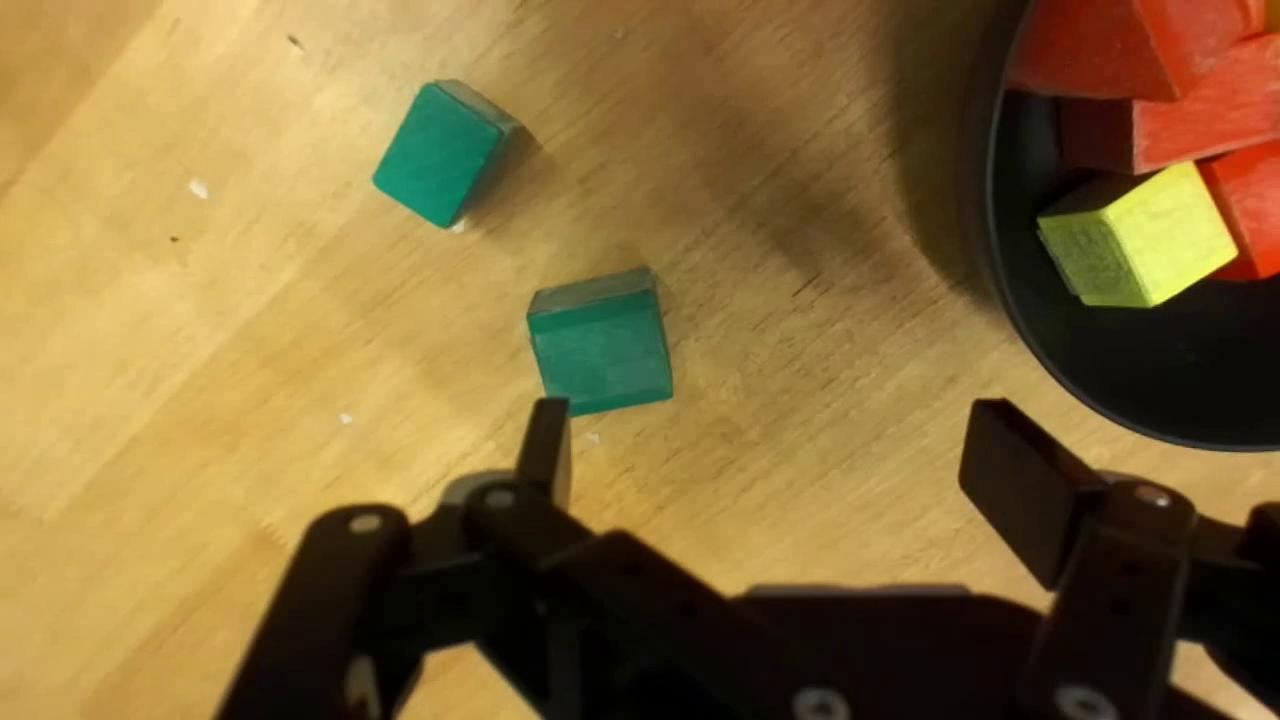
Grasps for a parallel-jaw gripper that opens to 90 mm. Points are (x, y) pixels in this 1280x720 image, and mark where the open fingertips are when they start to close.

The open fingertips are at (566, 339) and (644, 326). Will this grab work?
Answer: No

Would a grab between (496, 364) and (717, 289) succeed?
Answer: Yes

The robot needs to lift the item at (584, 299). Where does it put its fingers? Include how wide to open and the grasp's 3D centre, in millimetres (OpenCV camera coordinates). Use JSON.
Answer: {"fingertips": [[515, 351], [696, 313]], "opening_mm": 63, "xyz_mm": [-13, -11, 248]}

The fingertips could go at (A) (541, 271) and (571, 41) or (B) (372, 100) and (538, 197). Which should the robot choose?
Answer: B

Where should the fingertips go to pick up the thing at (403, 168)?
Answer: [[388, 100], [524, 192]]

